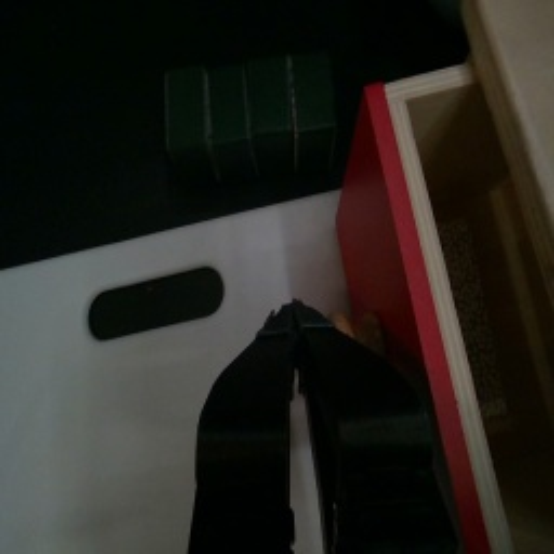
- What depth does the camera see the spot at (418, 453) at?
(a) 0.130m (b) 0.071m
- (b)
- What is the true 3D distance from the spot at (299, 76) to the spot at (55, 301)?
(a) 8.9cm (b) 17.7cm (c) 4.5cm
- (b)
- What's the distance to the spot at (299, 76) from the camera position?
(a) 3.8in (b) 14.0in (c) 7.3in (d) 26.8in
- (c)
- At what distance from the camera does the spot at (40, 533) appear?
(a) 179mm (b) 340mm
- (a)
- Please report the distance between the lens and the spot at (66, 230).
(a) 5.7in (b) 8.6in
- (b)
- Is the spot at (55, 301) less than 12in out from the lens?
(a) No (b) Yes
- (b)
